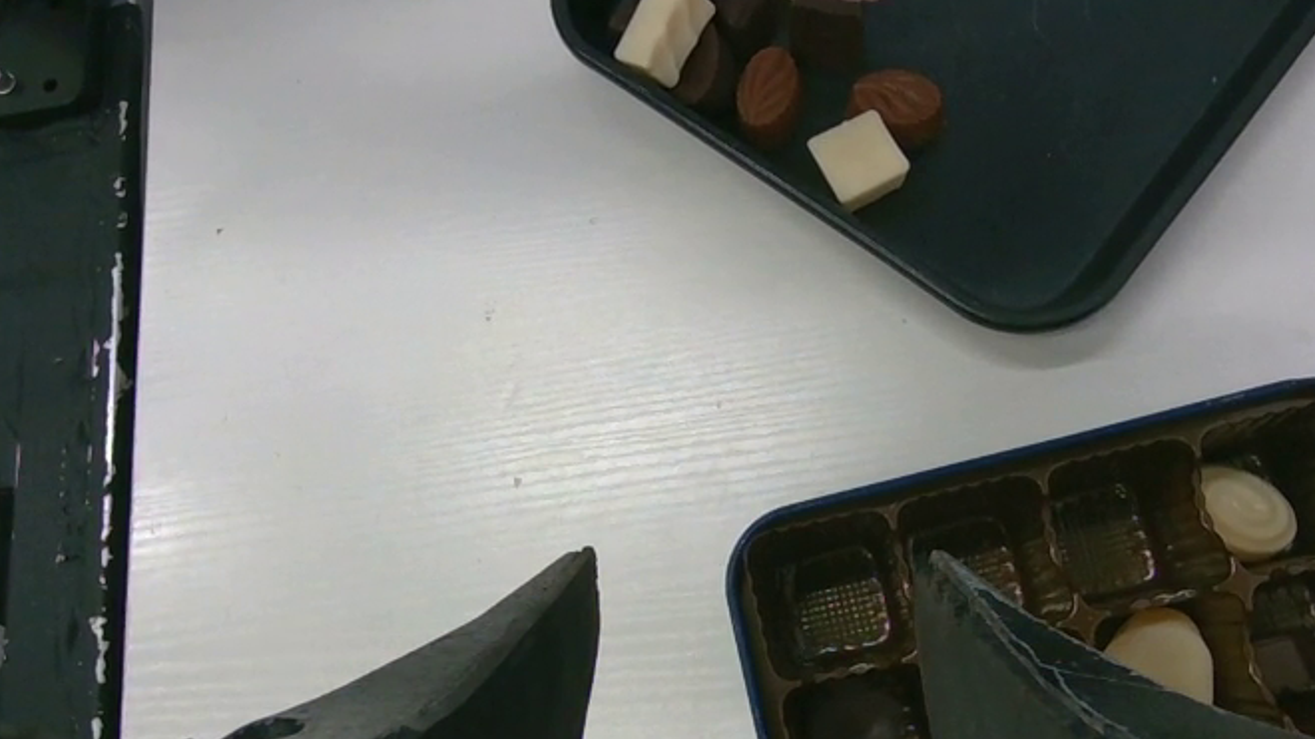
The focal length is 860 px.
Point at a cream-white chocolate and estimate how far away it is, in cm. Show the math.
Position in the image: (857, 154)
Edges: (840, 124), (882, 197)
Apparent span = sqrt((882 - 840)^2 + (197 - 124)^2) = 84 px
Physical span ≈ 2.9 cm
Depth = focal length * physical span / apparent span = 860 * 2.9 / 84 = 29.7 cm
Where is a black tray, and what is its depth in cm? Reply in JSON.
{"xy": [1104, 84], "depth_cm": 31.2}
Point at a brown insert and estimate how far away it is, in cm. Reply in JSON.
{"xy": [1138, 548], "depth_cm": 26.8}
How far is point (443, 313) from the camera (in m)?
0.32
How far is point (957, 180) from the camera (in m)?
0.31
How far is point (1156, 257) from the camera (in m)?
0.30
